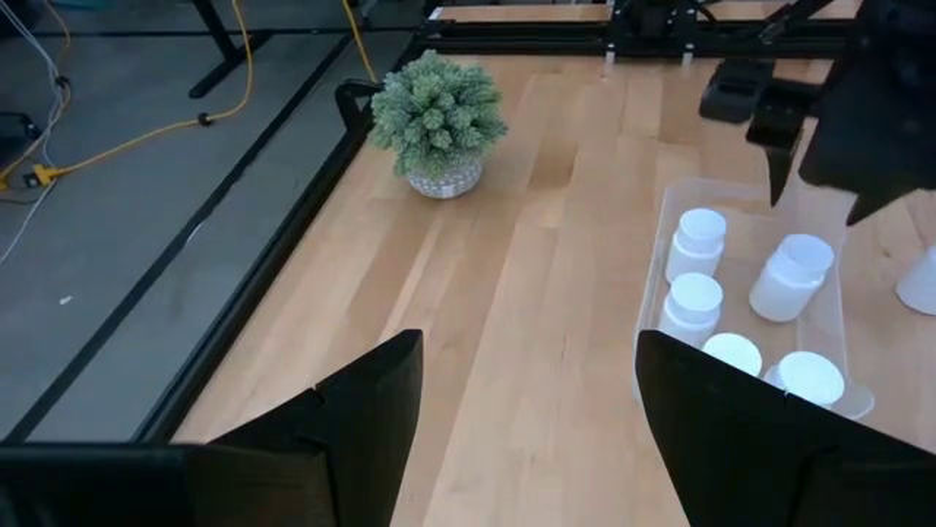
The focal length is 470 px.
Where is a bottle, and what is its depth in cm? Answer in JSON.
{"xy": [791, 278], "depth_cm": 37.1}
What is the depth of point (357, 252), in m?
0.539
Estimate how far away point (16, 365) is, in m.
1.700
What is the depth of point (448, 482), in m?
0.367
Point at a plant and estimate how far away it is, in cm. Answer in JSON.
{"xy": [440, 125], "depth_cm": 48.2}
